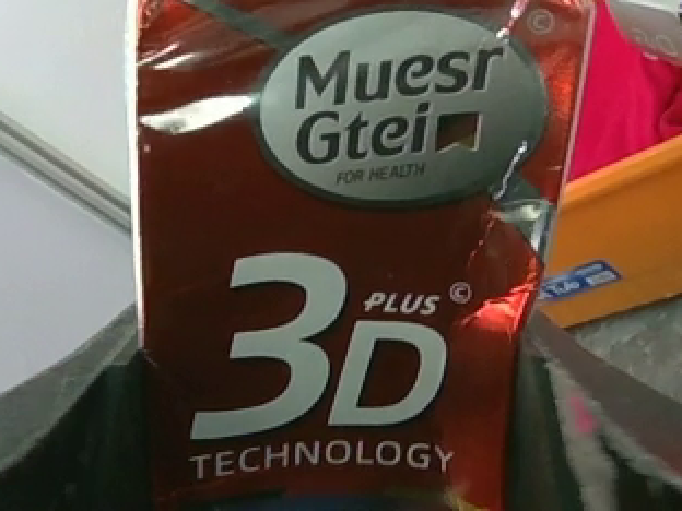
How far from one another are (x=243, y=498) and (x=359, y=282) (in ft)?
0.116

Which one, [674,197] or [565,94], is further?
[674,197]

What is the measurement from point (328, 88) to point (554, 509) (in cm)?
5.6

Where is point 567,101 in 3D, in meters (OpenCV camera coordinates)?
(0.029, -0.019, 0.106)

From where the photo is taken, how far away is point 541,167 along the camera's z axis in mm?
109

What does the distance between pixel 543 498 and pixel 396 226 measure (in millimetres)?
38

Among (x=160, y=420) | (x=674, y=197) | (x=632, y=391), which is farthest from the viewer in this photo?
(x=674, y=197)

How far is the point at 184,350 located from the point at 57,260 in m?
0.920

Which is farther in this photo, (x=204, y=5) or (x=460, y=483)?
(x=460, y=483)

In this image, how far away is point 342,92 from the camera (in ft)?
0.338

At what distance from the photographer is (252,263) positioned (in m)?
0.110

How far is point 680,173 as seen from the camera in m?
0.463

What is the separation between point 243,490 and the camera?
12.1 centimetres

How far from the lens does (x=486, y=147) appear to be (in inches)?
4.22

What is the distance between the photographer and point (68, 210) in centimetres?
101.1

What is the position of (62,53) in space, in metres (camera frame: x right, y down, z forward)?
(-0.287, -0.208, 0.864)

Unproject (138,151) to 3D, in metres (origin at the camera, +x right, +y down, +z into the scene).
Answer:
(-0.025, -0.013, 0.105)

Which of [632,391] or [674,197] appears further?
[674,197]

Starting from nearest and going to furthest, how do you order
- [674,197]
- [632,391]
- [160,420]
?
[632,391] < [160,420] < [674,197]

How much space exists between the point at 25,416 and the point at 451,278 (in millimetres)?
54

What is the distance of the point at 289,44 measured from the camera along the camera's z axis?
101mm

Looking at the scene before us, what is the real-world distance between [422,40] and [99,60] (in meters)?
0.820

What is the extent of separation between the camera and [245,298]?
0.367 ft
